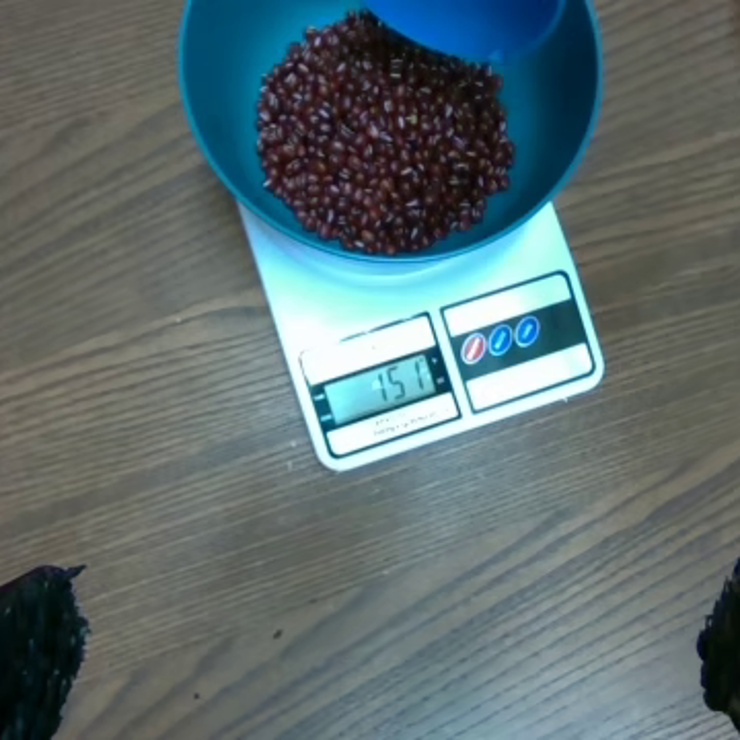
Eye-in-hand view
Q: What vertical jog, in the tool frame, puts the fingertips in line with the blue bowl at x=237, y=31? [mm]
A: up 78 mm
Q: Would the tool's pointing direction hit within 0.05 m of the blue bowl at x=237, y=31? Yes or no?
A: no
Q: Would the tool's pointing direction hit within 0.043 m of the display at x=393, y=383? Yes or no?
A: no
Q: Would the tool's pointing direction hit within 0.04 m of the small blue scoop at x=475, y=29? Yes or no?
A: no
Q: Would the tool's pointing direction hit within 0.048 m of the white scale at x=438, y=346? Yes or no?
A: no
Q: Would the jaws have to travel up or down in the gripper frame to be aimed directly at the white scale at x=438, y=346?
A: down
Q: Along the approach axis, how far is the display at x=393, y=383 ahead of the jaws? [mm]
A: about 227 mm
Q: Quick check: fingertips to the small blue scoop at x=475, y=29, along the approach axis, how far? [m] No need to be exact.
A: about 0.25 m
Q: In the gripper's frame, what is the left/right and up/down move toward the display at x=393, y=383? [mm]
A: left 6 mm and down 80 mm
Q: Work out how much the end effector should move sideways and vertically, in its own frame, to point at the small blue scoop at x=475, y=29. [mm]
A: right 30 mm and up 79 mm
